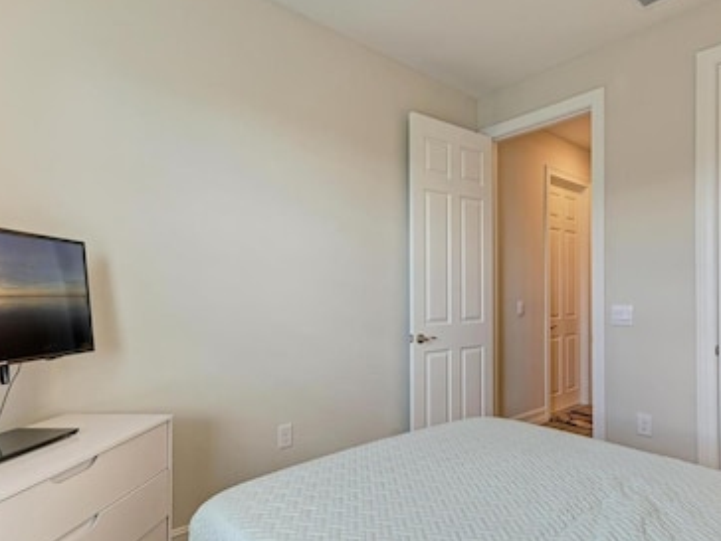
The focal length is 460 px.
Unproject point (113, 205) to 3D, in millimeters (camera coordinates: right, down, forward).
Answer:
(-995, -261, 1986)

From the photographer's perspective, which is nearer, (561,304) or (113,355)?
(113,355)

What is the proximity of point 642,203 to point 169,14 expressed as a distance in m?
2.58

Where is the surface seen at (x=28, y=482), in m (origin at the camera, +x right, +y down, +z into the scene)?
(-0.82, 0.53, 1.20)

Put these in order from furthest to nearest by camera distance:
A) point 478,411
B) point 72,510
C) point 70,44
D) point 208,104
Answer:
1. point 478,411
2. point 208,104
3. point 70,44
4. point 72,510

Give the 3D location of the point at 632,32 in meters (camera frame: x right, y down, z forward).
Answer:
(1.57, -1.35, 2.54)

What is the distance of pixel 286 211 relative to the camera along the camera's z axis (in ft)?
8.15

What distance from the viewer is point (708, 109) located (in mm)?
2223

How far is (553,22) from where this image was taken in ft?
8.23

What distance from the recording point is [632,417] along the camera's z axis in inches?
96.9

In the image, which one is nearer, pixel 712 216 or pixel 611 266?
pixel 712 216

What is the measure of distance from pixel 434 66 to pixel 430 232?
112 centimetres

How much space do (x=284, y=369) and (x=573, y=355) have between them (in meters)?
3.29

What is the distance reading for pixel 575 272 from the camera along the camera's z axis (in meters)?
4.50

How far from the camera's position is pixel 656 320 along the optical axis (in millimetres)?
2391

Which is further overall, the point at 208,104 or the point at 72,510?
the point at 208,104

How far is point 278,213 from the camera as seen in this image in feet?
8.06

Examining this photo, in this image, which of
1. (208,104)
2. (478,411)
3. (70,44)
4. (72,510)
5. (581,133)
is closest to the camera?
(72,510)

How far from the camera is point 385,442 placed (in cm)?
153

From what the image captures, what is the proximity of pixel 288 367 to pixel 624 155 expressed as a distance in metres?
2.27

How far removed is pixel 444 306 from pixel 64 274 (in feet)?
6.79

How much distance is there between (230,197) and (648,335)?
2.36 metres

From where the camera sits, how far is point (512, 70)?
3056 mm
